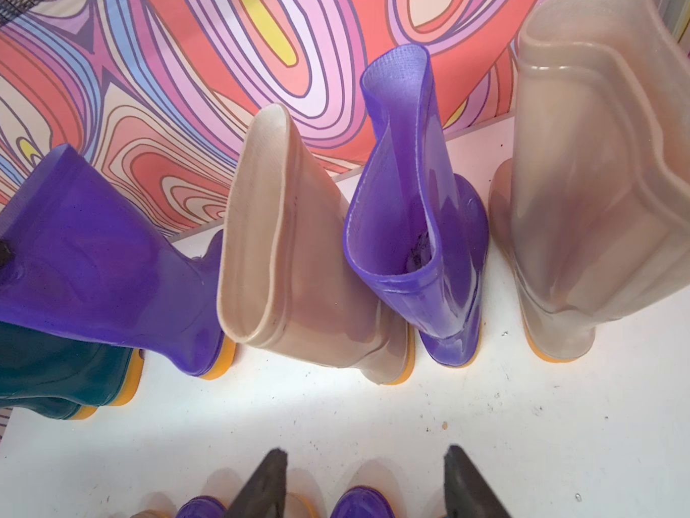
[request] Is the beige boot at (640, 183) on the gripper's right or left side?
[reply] Right
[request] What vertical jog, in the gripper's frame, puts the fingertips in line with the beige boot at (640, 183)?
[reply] Up: 5.5 cm
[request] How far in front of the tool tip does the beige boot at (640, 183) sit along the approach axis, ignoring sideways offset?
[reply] About 8.4 cm
